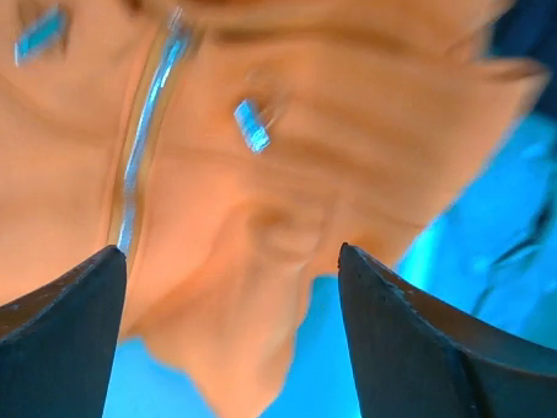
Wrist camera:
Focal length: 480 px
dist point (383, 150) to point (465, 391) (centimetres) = 13.9
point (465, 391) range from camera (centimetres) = 7.0
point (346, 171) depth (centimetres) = 20.9
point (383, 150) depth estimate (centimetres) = 19.9
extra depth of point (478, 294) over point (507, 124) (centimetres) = 14.2
